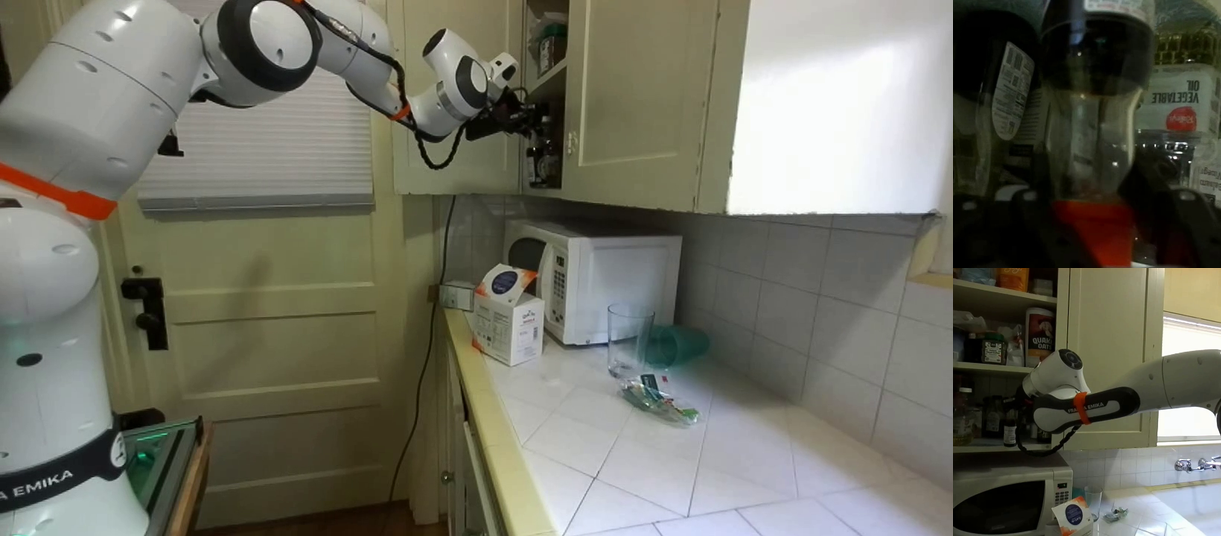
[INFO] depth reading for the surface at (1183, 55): 13.1 inches.
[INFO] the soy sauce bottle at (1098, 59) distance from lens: 5.7 inches.
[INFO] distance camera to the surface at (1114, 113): 6.0 inches.
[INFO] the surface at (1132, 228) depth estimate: 5.7 inches.
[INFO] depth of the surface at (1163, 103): 12.9 inches.
